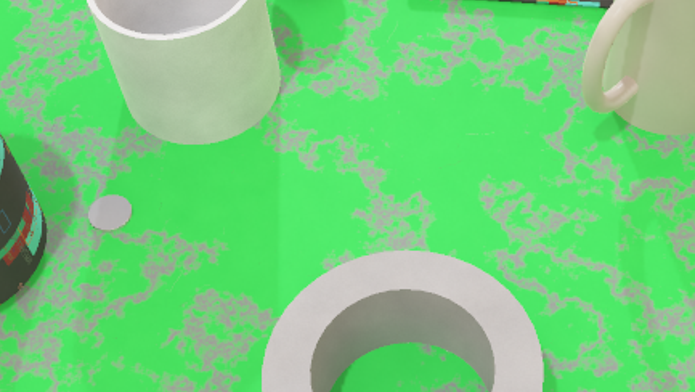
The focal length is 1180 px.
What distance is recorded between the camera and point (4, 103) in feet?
2.12

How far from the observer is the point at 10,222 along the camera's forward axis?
1.787 feet

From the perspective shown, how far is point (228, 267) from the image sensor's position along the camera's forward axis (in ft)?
1.88

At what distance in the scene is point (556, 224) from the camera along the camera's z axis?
571 mm

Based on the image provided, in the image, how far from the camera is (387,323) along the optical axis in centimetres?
52.4
